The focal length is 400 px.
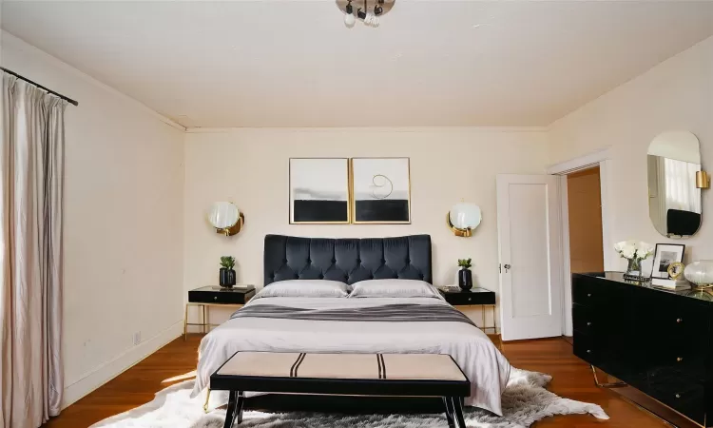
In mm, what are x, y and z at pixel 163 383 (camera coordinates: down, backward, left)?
(1410, -3363, 1607)

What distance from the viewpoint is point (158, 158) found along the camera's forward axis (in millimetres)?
4426

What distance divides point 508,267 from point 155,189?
13.2 feet

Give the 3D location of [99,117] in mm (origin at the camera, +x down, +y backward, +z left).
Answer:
(-829, -3477, 2209)

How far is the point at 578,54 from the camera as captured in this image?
2.92 metres

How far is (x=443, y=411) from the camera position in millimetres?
2510

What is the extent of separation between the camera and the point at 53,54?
2.91 m

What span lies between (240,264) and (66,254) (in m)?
2.07

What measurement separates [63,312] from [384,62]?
9.75ft

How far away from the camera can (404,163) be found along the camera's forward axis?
4977 mm

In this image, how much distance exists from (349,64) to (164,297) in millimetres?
3289

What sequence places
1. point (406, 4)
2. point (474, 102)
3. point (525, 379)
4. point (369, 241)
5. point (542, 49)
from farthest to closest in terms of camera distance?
point (369, 241) → point (474, 102) → point (525, 379) → point (542, 49) → point (406, 4)

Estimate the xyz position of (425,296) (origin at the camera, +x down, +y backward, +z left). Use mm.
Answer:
(801, -3941, -671)

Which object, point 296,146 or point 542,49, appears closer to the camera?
point 542,49

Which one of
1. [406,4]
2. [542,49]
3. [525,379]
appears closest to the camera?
[406,4]

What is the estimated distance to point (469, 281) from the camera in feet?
14.9

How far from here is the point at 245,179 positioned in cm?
500

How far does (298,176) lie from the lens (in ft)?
16.3

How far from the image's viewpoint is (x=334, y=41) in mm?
2678

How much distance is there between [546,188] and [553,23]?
275 cm

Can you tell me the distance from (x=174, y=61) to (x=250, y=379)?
7.56ft

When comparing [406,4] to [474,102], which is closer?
[406,4]
